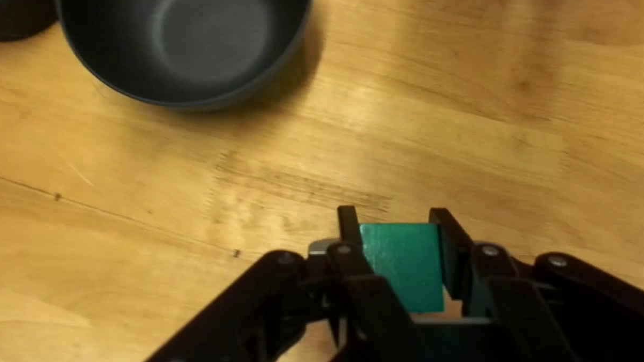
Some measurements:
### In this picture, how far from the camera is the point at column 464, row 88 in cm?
30.0

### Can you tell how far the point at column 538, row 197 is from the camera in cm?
28.2

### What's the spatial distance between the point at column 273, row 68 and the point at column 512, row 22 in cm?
19.6

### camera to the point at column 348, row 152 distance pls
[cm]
29.9

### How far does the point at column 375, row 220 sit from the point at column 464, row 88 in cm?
12.2

